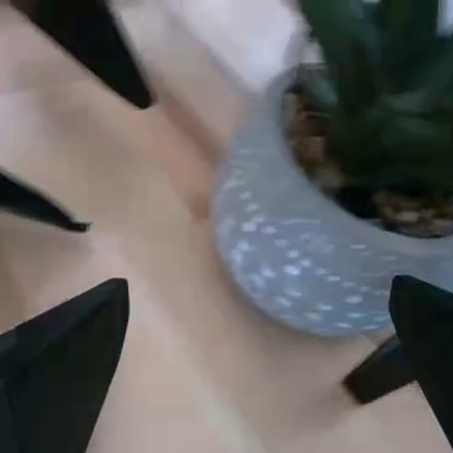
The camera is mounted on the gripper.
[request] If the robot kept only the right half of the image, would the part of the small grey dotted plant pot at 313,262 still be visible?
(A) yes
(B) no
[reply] (A) yes
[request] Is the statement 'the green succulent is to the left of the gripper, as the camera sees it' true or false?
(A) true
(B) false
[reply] (B) false
